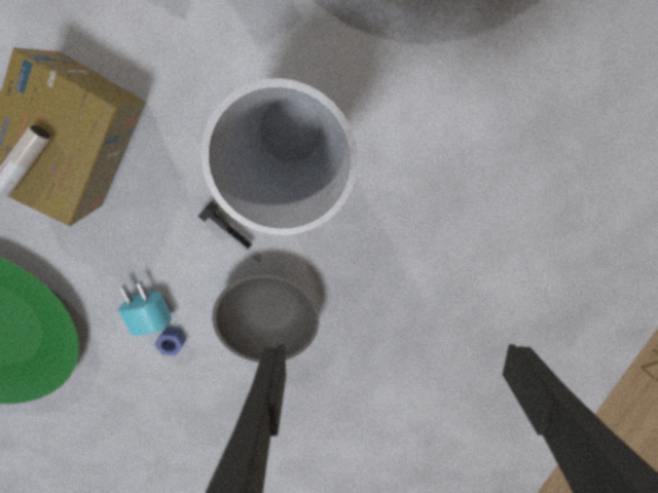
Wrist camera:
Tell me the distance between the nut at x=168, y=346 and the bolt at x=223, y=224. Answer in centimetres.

I get 12.2 centimetres.

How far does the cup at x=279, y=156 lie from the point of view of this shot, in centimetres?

It's about 25.8 centimetres away.

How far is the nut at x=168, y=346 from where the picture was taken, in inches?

The depth is 12.4 inches.

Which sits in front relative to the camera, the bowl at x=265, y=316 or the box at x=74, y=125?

Pretty sure it's the box.

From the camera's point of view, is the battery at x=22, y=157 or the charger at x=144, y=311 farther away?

The charger is more distant.

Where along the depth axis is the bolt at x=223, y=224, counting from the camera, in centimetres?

It's roughly 26.9 centimetres from the lens.

